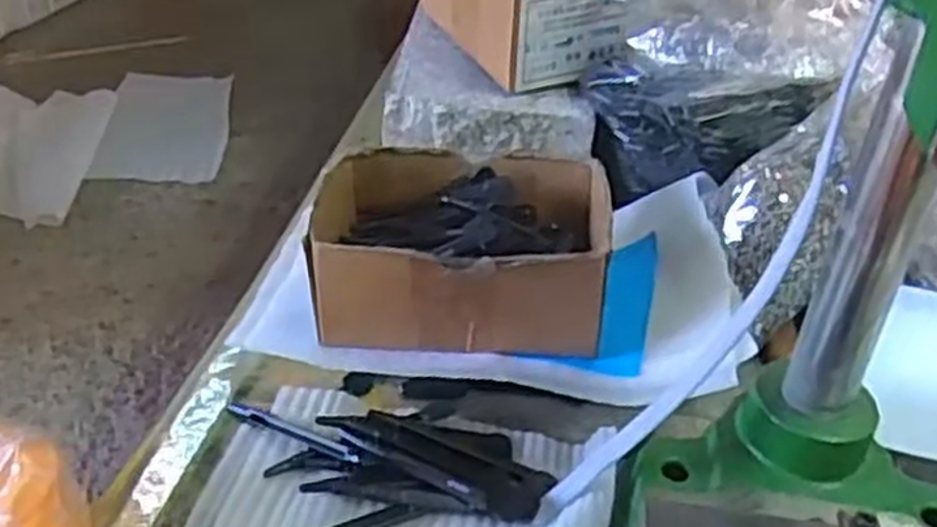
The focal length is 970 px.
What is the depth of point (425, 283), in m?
0.539
